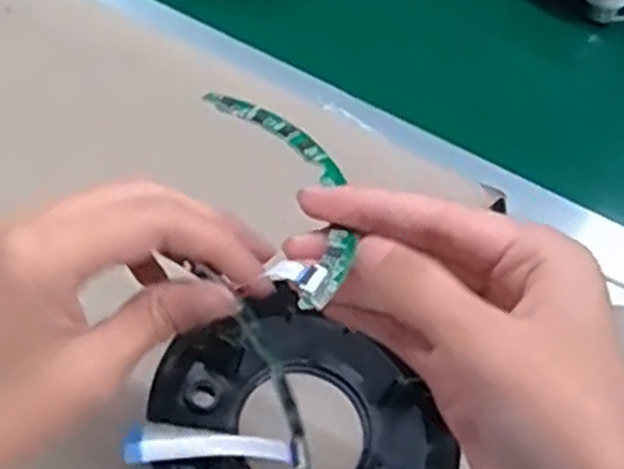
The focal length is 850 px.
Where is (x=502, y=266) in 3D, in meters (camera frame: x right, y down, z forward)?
(0.054, 0.009, 0.240)

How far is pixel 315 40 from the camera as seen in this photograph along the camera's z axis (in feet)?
2.204

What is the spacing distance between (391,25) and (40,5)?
313mm

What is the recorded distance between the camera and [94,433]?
13.70 inches

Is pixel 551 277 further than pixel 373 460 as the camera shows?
No

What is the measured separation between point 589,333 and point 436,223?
5.3 centimetres

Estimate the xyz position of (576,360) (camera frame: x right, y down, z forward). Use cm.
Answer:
(6.8, 3.2, 21.6)

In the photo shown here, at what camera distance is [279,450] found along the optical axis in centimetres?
27.0

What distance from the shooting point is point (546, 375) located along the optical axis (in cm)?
21.3

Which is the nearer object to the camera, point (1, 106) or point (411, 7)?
point (1, 106)

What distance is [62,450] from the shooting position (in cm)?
34.4

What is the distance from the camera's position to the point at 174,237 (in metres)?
0.248

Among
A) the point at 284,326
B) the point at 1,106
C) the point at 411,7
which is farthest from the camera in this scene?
the point at 411,7

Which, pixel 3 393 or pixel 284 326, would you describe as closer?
pixel 3 393

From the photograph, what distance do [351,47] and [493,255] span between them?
0.471 meters

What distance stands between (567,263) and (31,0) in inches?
13.79

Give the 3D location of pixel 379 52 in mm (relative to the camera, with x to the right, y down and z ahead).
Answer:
(57, -152, 704)

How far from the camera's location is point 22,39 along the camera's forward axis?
45.3cm

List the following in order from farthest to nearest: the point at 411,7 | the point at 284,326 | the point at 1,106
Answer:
the point at 411,7
the point at 1,106
the point at 284,326

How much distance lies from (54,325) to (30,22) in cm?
27.5

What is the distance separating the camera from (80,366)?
24.4 cm

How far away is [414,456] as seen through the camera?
0.366 meters

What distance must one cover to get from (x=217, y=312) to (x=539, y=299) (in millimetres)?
95
